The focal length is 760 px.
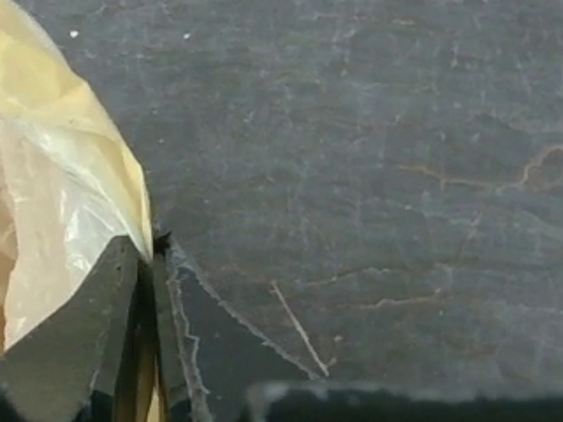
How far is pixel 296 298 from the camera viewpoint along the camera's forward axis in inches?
19.80

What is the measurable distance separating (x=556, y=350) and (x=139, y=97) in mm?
330

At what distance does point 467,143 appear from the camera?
21.26 inches

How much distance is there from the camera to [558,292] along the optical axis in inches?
19.44

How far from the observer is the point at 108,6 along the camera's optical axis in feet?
2.034

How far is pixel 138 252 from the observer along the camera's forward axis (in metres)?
0.128

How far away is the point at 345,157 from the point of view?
0.543 meters

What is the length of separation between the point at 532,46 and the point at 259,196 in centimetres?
22.2

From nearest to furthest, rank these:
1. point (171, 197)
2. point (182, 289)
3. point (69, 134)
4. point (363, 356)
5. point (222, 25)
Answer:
point (182, 289)
point (69, 134)
point (363, 356)
point (171, 197)
point (222, 25)

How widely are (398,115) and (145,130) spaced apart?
0.184 metres

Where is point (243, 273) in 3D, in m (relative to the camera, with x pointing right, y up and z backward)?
(-0.027, -0.041, -0.512)

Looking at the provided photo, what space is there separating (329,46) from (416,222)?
0.154m

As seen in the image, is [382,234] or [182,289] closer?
[182,289]

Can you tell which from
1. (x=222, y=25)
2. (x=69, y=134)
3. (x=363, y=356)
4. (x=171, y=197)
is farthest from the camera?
(x=222, y=25)

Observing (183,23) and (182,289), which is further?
(183,23)

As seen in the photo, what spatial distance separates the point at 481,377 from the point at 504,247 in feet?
0.277

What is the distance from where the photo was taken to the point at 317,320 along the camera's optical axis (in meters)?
0.495

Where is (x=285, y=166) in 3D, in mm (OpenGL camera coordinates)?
(1, 32, -544)

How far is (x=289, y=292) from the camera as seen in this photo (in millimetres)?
505

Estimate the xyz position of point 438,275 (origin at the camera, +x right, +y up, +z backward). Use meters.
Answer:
(0.095, -0.039, -0.503)

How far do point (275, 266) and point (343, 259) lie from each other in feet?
0.146

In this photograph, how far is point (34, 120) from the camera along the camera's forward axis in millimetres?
139
